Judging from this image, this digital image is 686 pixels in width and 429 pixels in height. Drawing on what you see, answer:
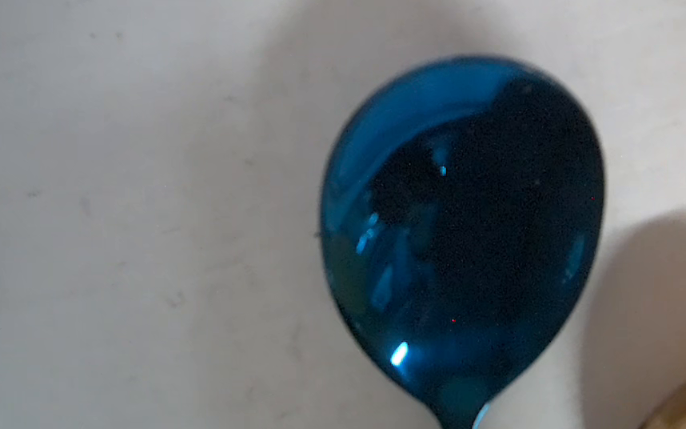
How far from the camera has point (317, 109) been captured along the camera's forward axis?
8.3 cm

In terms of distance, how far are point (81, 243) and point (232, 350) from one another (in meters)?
0.028

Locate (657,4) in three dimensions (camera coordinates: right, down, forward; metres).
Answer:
(0.045, -0.028, 0.068)

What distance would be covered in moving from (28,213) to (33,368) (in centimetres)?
2.5

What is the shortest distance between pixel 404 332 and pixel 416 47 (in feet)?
0.127

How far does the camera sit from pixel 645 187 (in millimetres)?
74

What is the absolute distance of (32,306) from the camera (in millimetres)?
101

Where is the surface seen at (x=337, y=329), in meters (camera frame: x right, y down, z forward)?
(0.000, 0.018, 0.092)

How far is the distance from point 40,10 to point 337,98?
45 mm

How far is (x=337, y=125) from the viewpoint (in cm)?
8.3

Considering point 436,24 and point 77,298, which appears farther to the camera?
point 77,298

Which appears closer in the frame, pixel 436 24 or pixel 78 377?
pixel 436 24

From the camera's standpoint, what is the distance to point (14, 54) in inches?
3.60

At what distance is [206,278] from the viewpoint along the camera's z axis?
0.094 m

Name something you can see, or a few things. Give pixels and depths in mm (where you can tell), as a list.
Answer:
- blue spoon (460, 224)
- white table (27, 58): 91 mm

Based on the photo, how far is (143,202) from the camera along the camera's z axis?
93 mm

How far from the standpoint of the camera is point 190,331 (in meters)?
0.097
